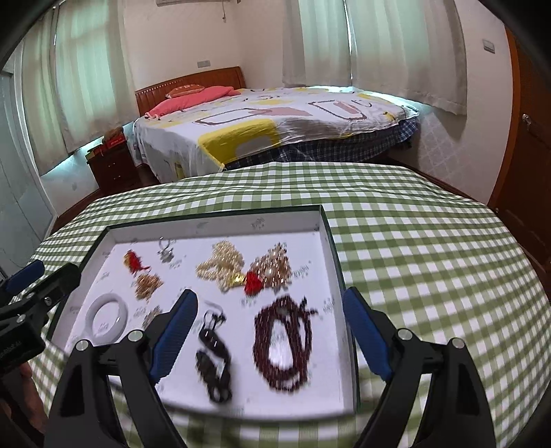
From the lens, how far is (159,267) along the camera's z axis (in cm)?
23.8

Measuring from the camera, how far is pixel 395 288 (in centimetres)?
18.2

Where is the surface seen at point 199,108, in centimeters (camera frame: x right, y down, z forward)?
(-48.7, -89.7, 122.4)

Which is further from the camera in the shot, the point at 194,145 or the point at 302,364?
the point at 194,145

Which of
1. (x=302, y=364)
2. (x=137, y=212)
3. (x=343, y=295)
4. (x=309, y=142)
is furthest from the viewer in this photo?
(x=309, y=142)

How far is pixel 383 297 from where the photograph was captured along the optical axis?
0.178 meters

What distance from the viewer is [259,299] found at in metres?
0.194

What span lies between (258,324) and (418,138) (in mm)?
1600

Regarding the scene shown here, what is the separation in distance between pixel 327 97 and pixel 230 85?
6.003ft

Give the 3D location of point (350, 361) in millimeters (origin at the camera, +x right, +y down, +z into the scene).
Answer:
(56, 86, 119)

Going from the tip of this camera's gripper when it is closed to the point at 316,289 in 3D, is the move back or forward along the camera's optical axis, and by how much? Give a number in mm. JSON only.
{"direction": "forward", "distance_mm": 66}

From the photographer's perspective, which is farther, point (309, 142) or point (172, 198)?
point (309, 142)

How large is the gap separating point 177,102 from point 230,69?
1052 mm

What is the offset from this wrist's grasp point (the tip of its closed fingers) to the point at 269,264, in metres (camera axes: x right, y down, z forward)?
(0.000, -0.009, 0.079)

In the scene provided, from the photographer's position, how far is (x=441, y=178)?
1.084 m

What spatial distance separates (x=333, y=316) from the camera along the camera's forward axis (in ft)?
0.560

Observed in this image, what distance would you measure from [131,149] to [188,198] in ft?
7.033

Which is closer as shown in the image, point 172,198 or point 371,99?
point 172,198

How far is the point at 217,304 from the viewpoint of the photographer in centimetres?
19.4

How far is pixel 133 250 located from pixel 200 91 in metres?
2.117

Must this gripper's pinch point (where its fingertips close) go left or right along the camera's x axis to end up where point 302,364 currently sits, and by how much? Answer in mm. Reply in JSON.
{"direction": "right", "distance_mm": 26}

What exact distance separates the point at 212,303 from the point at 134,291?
11.0 centimetres

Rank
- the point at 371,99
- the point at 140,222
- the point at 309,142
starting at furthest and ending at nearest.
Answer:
1. the point at 371,99
2. the point at 309,142
3. the point at 140,222

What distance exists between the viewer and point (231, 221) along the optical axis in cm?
25.6

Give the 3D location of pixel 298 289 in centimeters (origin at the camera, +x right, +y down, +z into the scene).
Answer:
(2.8, 5.1, 19.8)

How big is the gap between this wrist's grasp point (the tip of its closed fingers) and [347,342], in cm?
6.8

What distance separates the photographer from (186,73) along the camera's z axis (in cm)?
179.8
